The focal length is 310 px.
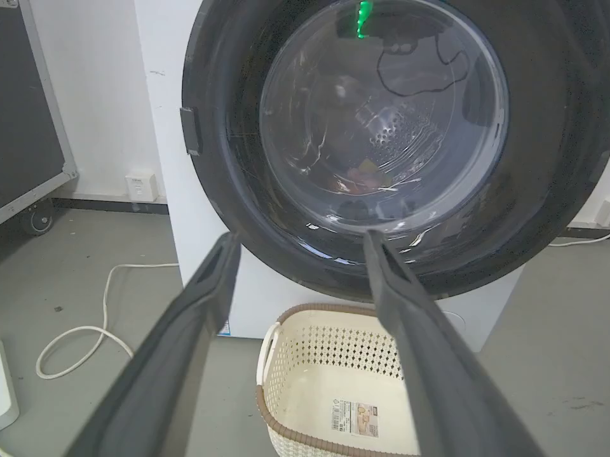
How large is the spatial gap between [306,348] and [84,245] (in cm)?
82.3

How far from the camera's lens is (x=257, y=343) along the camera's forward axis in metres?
0.689

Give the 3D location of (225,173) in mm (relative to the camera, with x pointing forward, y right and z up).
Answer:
(444, -113, 78)

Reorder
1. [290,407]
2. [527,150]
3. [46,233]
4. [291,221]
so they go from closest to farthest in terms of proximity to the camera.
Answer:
[527,150] → [291,221] → [290,407] → [46,233]

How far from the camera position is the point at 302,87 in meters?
0.432

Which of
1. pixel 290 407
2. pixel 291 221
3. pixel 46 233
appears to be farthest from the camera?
pixel 46 233

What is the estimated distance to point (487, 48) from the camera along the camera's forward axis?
0.355 m

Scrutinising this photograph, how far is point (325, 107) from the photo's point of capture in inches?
17.67

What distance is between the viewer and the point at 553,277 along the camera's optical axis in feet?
3.008

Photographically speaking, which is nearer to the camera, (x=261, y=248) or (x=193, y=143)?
(x=193, y=143)

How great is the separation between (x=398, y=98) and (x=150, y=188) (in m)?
0.950

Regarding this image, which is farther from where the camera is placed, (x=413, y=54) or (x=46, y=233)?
(x=46, y=233)

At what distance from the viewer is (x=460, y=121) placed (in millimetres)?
427

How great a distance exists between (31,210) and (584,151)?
1367 mm

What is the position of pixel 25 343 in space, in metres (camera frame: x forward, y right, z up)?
(0.669, -0.619, -0.256)

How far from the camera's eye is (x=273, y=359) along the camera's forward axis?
1.726ft

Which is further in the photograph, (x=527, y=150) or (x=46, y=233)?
(x=46, y=233)

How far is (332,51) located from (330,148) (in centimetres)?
13.5

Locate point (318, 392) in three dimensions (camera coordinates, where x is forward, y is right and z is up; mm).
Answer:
(597, 26, -314)

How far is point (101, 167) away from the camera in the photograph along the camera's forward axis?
108.8 centimetres

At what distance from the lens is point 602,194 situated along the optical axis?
1017 mm

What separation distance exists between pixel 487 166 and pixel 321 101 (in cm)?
24.9

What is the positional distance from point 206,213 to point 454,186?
0.389m
